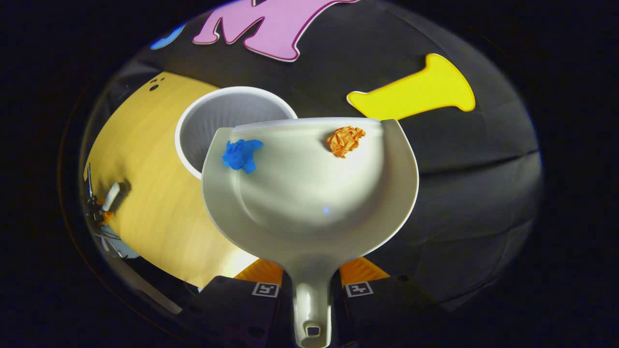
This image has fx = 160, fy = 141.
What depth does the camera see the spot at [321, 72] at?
24.2 centimetres.
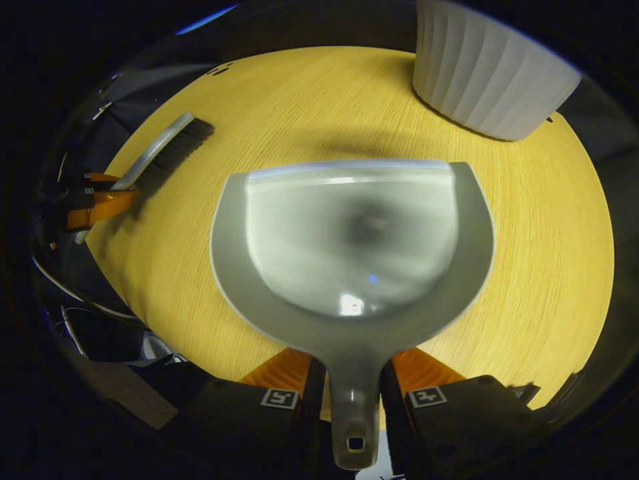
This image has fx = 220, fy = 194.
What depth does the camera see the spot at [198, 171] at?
21.4 centimetres.
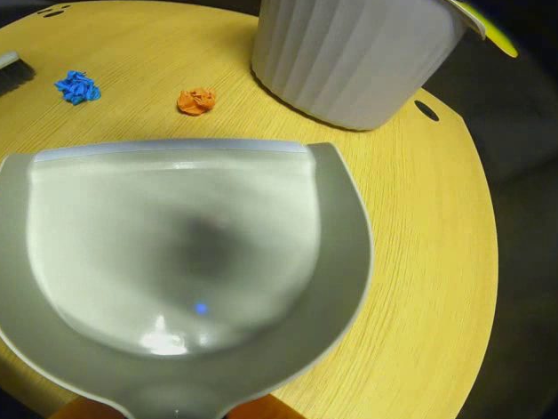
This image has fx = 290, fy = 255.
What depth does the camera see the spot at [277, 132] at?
27.5 centimetres.
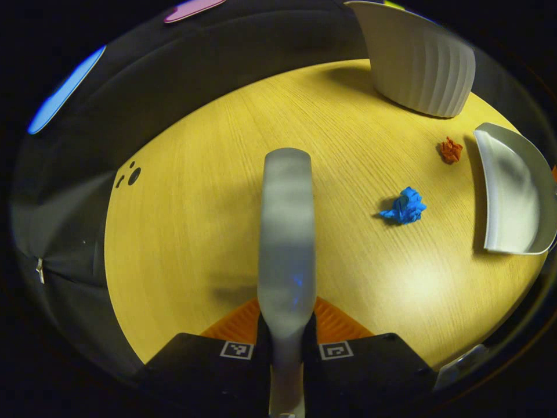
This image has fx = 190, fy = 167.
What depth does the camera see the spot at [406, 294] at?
12.3 centimetres.
